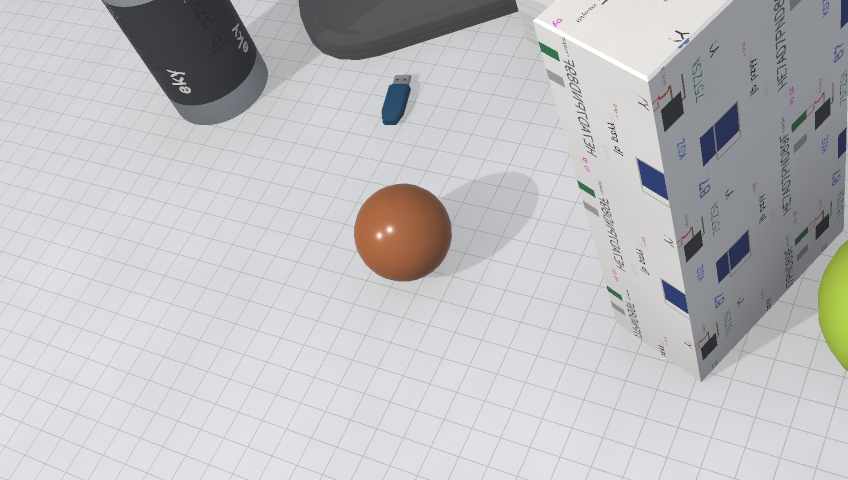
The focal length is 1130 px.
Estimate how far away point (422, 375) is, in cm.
44.0
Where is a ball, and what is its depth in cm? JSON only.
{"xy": [402, 232], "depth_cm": 43.8}
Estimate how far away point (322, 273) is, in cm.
48.3
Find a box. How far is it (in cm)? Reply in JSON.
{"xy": [702, 155], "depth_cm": 31.8}
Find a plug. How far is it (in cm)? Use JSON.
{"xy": [396, 100], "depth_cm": 52.3}
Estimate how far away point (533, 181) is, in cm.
48.0
